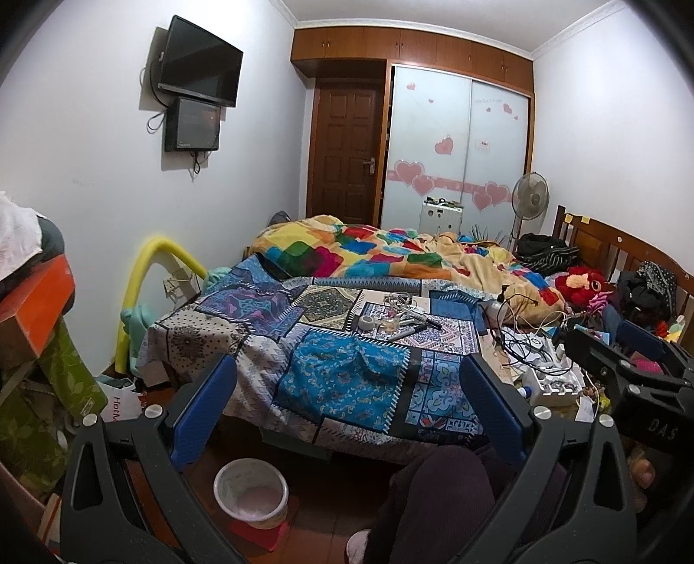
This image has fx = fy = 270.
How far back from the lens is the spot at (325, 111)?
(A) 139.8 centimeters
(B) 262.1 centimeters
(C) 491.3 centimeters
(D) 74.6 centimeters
B
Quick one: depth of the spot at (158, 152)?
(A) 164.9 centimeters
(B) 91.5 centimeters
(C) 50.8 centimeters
B
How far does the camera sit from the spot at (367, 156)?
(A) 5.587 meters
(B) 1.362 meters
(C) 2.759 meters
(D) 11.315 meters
C
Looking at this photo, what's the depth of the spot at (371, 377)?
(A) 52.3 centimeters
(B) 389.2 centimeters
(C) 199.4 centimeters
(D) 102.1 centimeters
A
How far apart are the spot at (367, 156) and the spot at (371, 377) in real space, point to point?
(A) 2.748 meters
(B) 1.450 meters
A
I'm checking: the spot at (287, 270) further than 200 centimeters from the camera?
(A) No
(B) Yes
A
